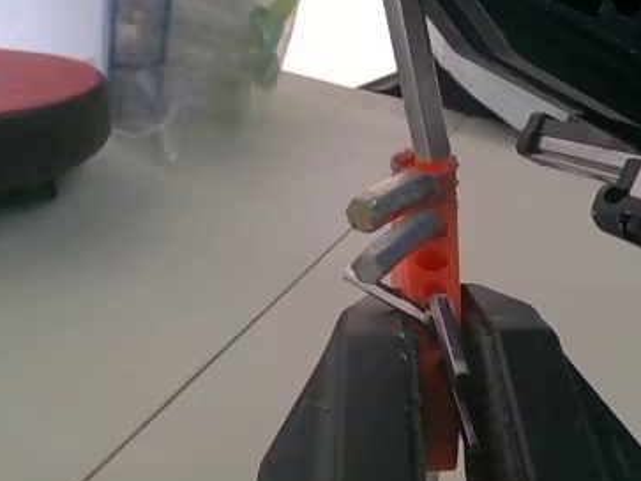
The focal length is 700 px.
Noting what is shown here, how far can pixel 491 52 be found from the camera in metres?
0.10

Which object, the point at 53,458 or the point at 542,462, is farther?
the point at 53,458

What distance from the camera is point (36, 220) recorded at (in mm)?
454

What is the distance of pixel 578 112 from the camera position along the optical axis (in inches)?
4.25

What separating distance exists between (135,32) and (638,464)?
55.7cm

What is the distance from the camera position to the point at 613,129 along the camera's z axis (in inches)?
4.37

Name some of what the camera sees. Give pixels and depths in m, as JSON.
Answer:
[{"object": "holder", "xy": [429, 253], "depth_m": 0.090}]

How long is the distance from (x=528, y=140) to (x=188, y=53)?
470 millimetres

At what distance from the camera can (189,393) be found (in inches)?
12.69

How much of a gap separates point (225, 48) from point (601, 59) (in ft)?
1.74

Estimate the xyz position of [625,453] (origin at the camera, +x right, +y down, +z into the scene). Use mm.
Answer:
(28, 20, 63)

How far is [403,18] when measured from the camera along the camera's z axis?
8.9cm

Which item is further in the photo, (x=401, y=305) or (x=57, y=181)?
(x=57, y=181)

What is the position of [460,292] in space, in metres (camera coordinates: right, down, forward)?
(0.018, 0.007, 0.090)

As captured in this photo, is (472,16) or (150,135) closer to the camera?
(472,16)

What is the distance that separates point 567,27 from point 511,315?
37 millimetres

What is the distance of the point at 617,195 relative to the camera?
5.07 inches

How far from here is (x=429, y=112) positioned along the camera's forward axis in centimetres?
8.7
